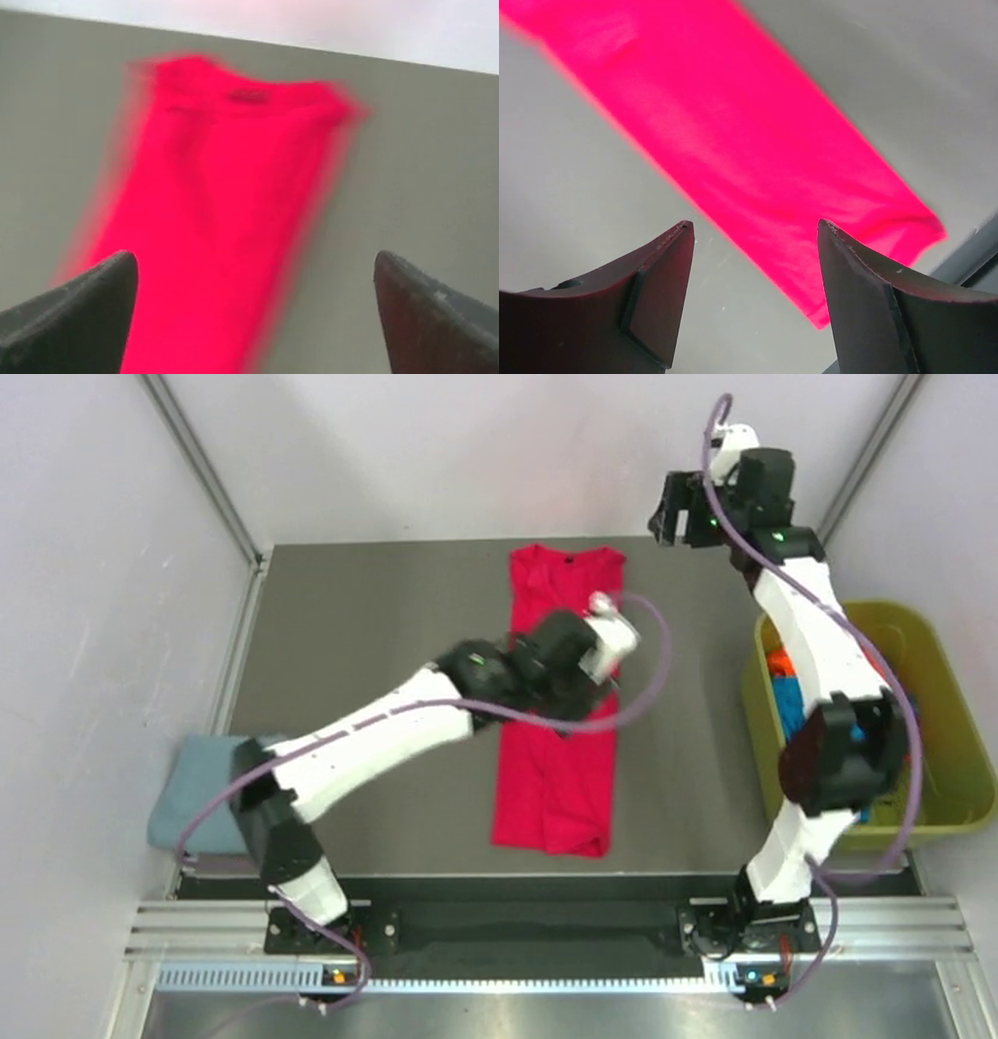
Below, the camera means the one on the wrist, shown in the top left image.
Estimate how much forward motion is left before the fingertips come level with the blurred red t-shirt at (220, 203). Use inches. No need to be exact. 8 inches
